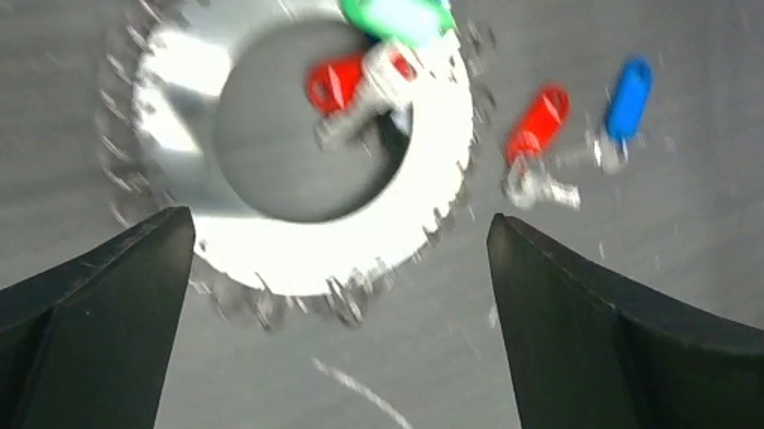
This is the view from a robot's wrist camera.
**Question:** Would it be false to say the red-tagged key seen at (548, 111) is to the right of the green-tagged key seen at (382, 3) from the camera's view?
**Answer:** no

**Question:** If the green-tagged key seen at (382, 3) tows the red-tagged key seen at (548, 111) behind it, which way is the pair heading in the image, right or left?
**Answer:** left

